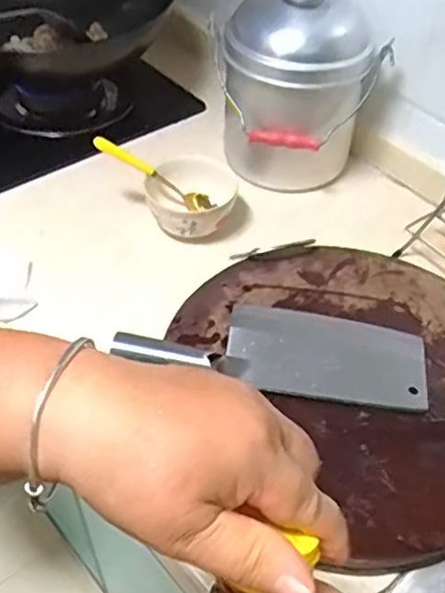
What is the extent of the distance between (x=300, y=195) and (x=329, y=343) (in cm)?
32.3

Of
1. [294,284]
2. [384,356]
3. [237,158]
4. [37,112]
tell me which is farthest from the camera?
[37,112]

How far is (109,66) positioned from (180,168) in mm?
216

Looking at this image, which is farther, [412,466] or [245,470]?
[412,466]

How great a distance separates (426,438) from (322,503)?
36.8 cm

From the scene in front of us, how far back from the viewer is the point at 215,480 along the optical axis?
0.22m

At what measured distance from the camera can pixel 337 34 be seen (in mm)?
849

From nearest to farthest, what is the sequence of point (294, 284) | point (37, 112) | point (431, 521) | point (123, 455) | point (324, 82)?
point (123, 455) → point (431, 521) → point (294, 284) → point (324, 82) → point (37, 112)

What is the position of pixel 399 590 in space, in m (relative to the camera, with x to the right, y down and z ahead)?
(0.153, 0.254, 0.532)

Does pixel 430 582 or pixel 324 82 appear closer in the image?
pixel 430 582

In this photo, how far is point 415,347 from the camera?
66.8cm

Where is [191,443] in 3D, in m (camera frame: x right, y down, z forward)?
(-0.011, 0.052, 0.222)

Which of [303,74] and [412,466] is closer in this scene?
[412,466]

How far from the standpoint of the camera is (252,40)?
2.754 ft

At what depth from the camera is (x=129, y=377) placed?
246 mm

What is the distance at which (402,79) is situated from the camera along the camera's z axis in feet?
3.02

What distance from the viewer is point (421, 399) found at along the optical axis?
61.8 centimetres

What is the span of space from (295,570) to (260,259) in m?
0.55

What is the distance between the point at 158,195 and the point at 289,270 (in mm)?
214

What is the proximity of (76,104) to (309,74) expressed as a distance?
0.43 metres

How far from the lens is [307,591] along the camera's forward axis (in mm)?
218

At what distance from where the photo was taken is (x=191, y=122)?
3.472ft

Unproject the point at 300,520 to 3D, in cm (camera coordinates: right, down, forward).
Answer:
(3.0, 8.7, 24.3)
